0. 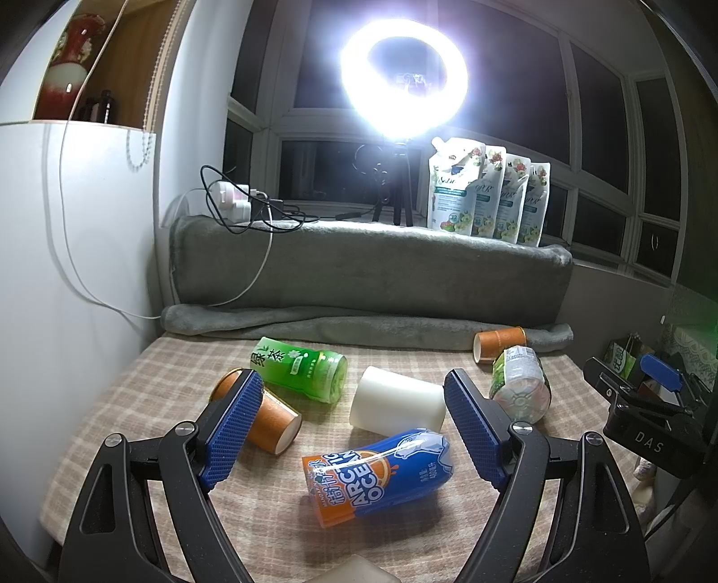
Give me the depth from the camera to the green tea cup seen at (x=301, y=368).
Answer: 31.4 cm
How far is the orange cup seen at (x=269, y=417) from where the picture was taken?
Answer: 23.5 cm
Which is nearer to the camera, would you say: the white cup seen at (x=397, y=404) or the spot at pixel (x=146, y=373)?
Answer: the white cup seen at (x=397, y=404)
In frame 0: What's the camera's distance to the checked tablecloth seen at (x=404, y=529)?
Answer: 17.2 cm
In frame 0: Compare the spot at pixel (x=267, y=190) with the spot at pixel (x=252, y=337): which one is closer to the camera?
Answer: the spot at pixel (x=252, y=337)
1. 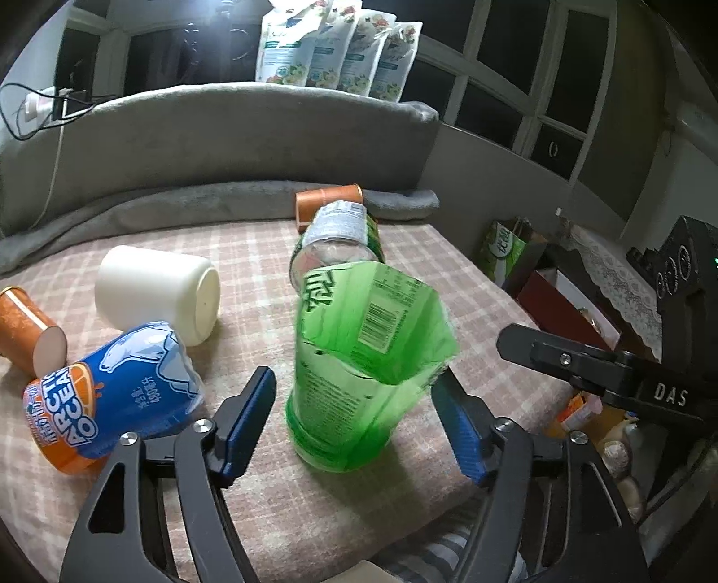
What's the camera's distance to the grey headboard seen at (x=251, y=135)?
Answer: 31.7 cm
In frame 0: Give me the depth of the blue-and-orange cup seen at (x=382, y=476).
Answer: 17.7 cm
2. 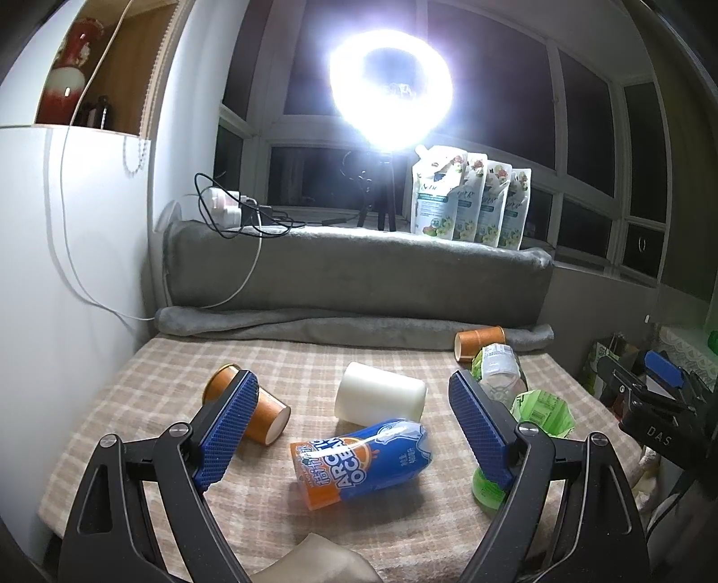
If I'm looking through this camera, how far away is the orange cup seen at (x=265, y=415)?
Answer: 25.0 cm
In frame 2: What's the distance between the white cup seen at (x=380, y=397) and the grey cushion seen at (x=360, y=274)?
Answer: 26.0 cm
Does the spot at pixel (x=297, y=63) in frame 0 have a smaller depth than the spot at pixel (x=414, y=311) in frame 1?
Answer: no
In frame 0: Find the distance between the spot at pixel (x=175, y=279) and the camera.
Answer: 45.7 cm
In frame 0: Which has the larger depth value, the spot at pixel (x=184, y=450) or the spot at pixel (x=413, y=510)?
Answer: the spot at pixel (x=413, y=510)
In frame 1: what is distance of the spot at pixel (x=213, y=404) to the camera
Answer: 16.4 cm
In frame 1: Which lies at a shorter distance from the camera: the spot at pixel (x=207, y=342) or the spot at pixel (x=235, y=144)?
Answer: the spot at pixel (x=207, y=342)
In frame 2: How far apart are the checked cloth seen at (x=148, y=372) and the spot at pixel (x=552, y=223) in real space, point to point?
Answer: 176.9 cm
